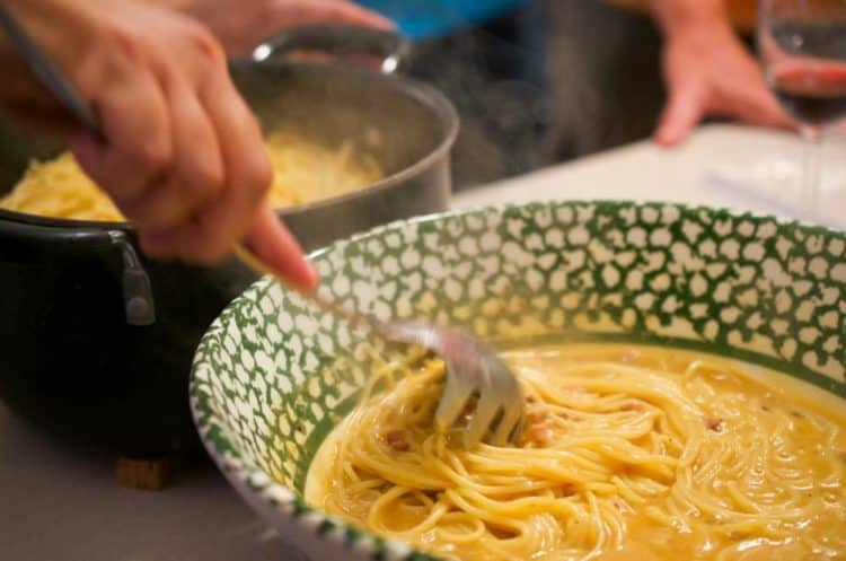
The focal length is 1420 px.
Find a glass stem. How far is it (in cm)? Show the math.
Position in the image: (811, 172)
Opposite edges: (810, 221), (812, 125)
Size in the image = √((812 − 810)² + (221 − 125)²) = 96 px
Actual size ≈ 6.6 cm
Depth = focal length × actual size ÷ size in the image = 1420 × 6.6 ÷ 96 = 97.6 cm
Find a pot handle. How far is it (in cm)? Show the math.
Position in the image: (338, 44)
Opposite edges: (255, 47), (410, 46)
Size in the image = √((410 − 255)² + (47 − 46)²) = 155 px
Actual size ≈ 9.9 cm
Depth = focal length × actual size ÷ size in the image = 1420 × 9.9 ÷ 155 = 90.7 cm
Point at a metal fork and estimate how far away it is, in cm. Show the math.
Position in the image: (458, 361)
Opposite edges: (237, 246), (521, 420)
Size in the image = √((521 − 237)² + (420 − 246)²) = 333 px
Actual size ≈ 15.3 cm
Depth = focal length × actual size ÷ size in the image = 1420 × 15.3 ÷ 333 = 65.2 cm
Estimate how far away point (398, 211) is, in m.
0.69
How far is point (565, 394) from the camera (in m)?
0.69
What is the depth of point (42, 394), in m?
0.66
